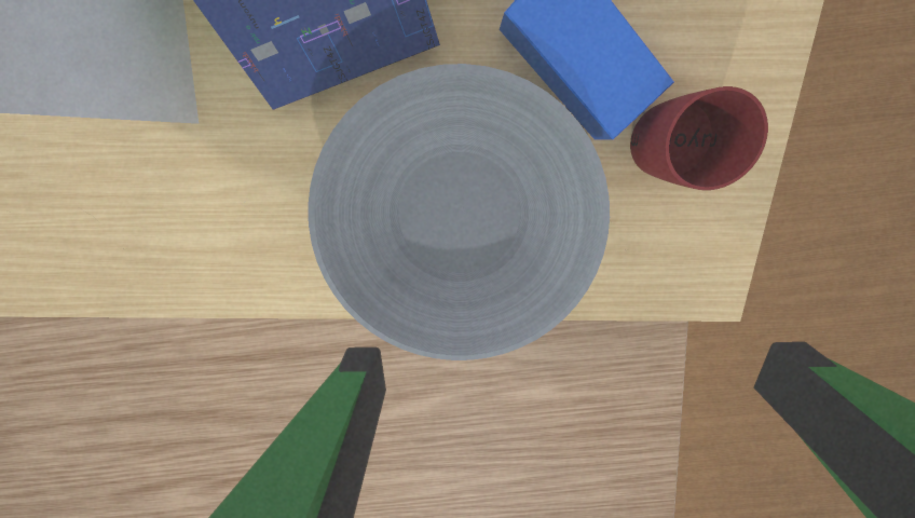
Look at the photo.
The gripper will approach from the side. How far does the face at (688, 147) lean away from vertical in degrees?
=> 90
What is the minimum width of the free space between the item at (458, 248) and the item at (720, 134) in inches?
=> 1
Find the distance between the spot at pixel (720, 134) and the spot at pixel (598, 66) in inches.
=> 3
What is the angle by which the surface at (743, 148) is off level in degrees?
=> 89
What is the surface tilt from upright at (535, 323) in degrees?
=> 38
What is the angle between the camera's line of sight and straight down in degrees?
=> 18
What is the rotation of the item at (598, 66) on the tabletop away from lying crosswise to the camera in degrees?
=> 44
